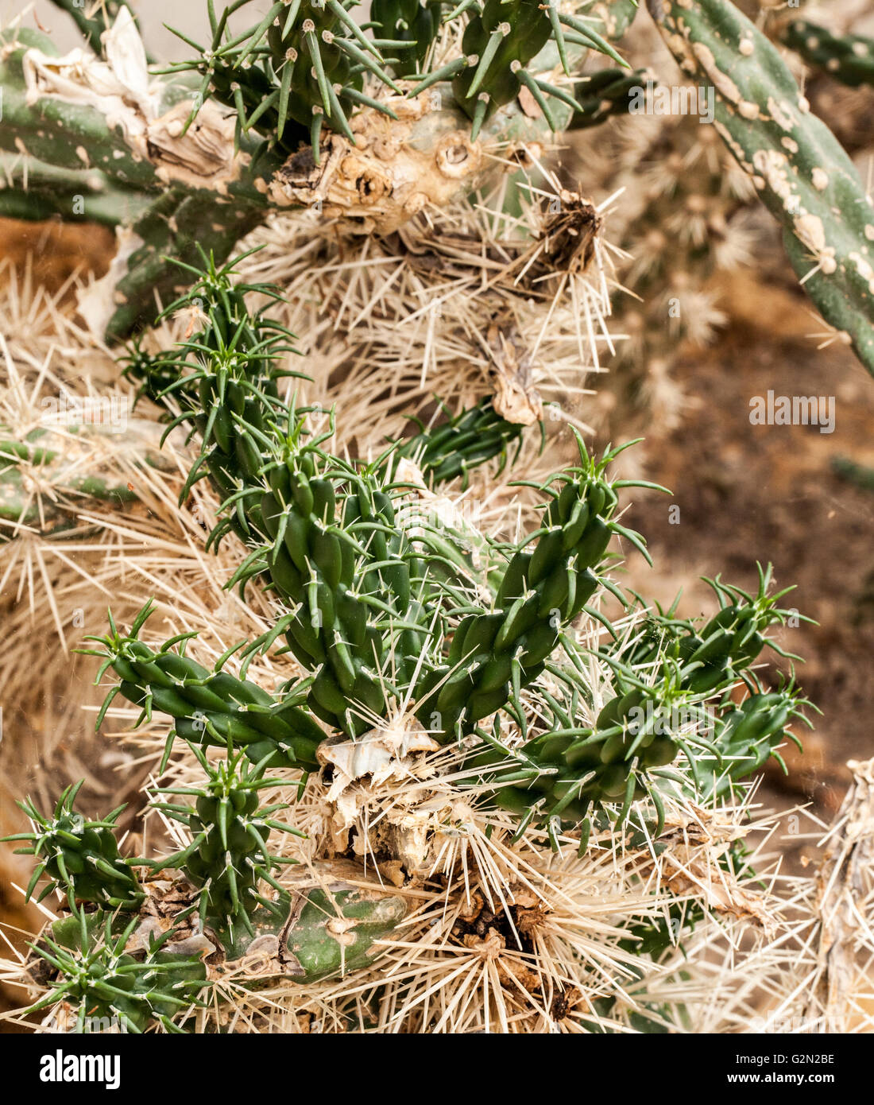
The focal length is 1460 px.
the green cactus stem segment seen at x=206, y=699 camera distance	0.39 m
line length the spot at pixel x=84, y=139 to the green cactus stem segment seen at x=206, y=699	0.23 m
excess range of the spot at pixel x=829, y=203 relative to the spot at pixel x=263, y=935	0.10 m
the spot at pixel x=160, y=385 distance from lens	0.53 m
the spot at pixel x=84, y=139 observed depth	0.51 m
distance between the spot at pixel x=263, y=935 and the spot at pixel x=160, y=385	0.21 m
